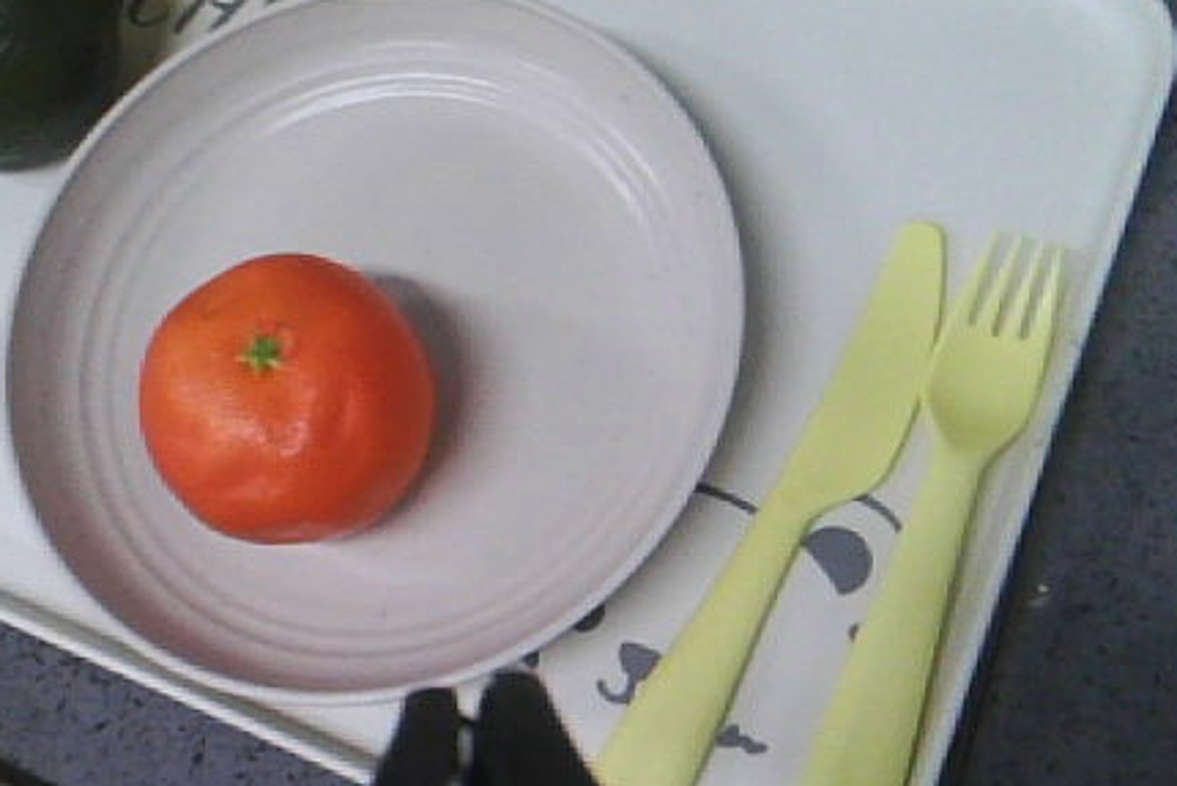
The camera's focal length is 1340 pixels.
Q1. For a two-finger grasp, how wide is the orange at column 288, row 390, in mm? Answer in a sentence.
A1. The width across the orange at column 288, row 390 works out to 70 mm.

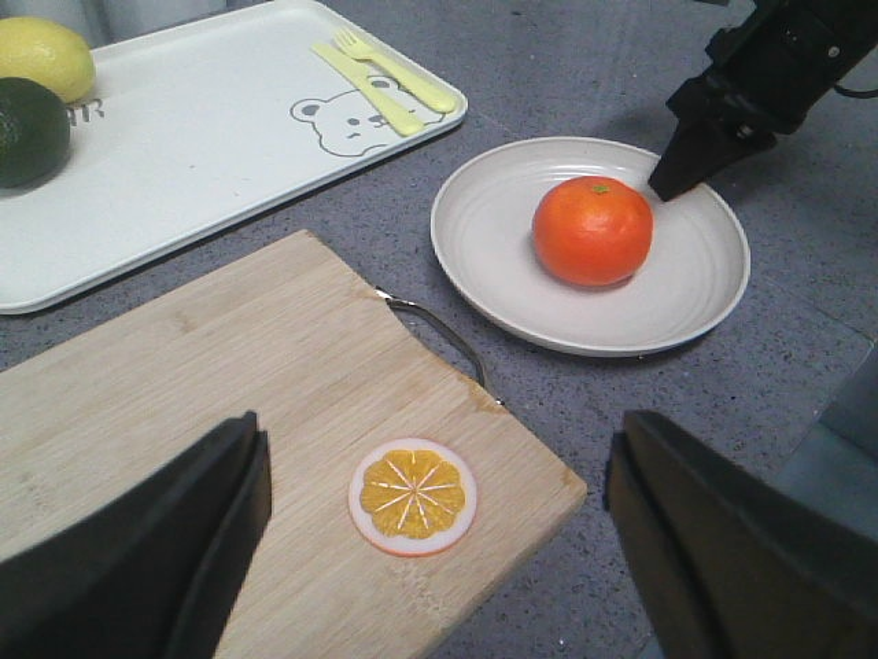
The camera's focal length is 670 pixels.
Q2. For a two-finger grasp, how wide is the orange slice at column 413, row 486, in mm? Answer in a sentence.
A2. The width across the orange slice at column 413, row 486 works out to 58 mm.

